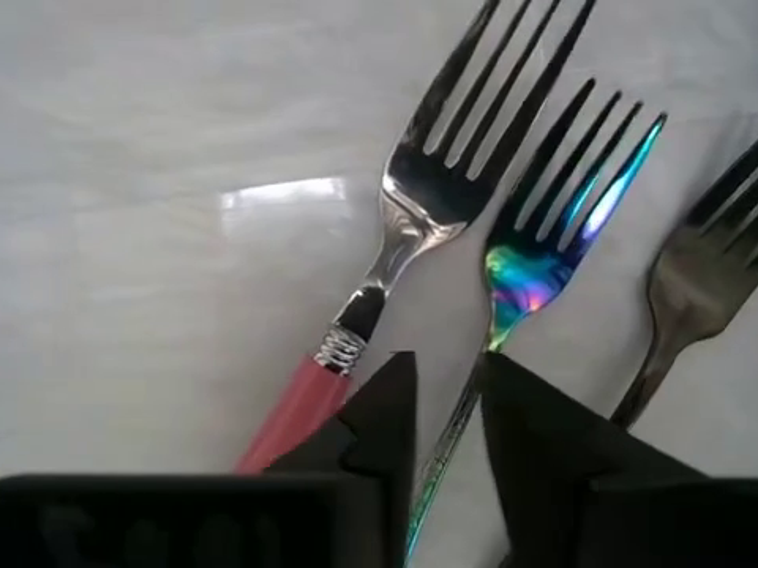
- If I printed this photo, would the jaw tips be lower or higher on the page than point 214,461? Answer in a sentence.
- In the photo, the jaw tips appear higher than point 214,461.
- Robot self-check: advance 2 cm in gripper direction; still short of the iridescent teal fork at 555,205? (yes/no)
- Yes
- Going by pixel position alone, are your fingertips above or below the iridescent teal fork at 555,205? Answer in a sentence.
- In the picture, the fingertips are below the iridescent teal fork at 555,205.
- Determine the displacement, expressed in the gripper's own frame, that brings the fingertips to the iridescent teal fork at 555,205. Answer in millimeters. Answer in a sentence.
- Using the gripper's own axes, the move from the fingertips to the iridescent teal fork at 555,205 is 28 mm to the right, 29 mm up and 34 mm forward.
